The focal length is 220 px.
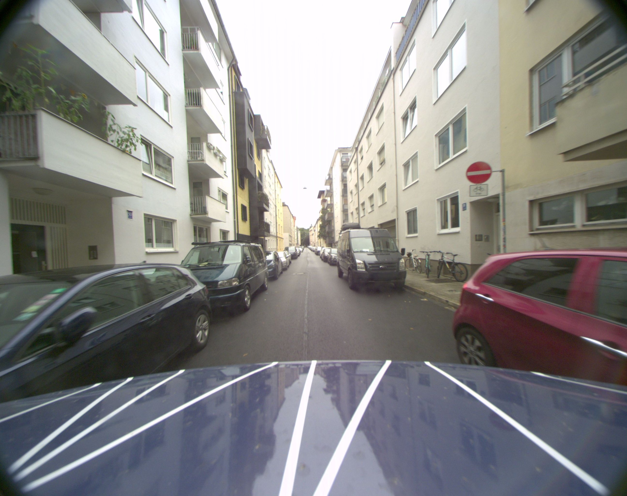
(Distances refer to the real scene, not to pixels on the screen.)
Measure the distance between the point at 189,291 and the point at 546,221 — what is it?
844cm

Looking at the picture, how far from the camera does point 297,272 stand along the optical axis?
597 inches

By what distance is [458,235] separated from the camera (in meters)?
8.17

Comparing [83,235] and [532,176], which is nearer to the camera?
[532,176]

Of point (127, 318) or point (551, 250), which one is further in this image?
point (551, 250)

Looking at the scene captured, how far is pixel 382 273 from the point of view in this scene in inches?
286

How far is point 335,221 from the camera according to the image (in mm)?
48070

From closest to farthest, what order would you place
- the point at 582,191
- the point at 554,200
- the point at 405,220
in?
the point at 582,191 < the point at 554,200 < the point at 405,220

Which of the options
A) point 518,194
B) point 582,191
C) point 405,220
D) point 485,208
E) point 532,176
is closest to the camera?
point 582,191

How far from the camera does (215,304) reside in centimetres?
480

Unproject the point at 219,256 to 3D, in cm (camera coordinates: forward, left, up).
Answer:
(839, 362, -24)

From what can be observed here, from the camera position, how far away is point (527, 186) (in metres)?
5.18

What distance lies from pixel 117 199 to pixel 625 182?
10.8 meters

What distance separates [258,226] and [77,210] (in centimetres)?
1596

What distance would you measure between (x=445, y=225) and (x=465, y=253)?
10.2ft

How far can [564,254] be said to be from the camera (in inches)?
176

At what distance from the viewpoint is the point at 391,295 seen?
7480mm

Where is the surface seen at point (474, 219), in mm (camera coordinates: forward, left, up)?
(7410, -5390, 1049)

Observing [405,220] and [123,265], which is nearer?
[123,265]

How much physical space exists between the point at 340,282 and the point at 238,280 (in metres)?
6.10

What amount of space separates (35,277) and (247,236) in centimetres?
1553

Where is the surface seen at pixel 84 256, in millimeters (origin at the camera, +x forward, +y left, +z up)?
(6332, 6633, -160)

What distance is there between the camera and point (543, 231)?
5.74m
